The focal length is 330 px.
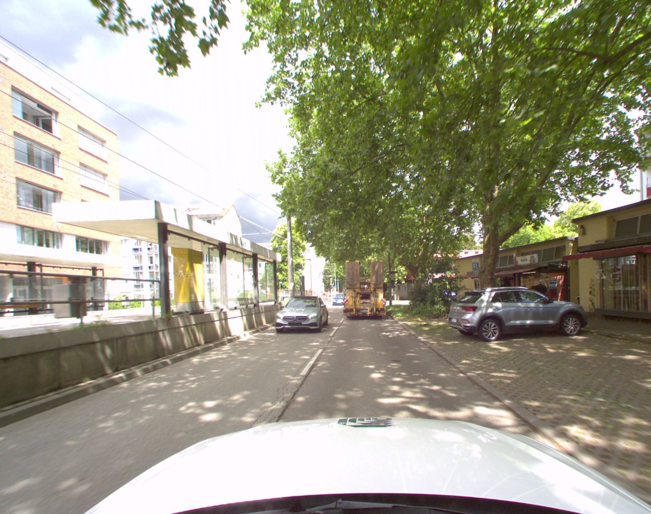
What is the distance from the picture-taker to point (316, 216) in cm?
1043

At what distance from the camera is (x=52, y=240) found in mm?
25336

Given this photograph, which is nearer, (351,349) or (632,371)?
(632,371)

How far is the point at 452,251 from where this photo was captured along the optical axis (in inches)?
1159

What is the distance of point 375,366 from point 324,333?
6.39 m

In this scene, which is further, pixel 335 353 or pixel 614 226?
pixel 614 226

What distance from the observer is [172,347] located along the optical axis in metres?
8.42

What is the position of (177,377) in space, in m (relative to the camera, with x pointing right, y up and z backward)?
(-2.77, -2.28, -6.44)

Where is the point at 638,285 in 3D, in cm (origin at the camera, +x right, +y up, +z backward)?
(1067, -92, -1019)

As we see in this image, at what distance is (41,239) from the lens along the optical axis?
26.2m

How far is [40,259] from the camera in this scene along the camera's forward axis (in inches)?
591

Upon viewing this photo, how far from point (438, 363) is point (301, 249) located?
74791mm

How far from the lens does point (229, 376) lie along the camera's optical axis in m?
6.42

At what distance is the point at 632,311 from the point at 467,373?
8.96 m

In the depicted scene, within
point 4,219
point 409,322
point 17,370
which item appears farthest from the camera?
point 4,219

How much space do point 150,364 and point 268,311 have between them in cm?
964

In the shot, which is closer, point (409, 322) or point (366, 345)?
point (366, 345)

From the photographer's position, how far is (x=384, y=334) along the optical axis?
490 inches

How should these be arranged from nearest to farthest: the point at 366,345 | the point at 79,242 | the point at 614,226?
1. the point at 366,345
2. the point at 614,226
3. the point at 79,242

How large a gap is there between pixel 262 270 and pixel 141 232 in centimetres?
731

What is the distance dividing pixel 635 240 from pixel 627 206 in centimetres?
197

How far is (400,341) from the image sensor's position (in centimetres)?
1058

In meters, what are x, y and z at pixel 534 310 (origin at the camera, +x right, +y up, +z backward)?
(6.24, -1.56, -9.18)
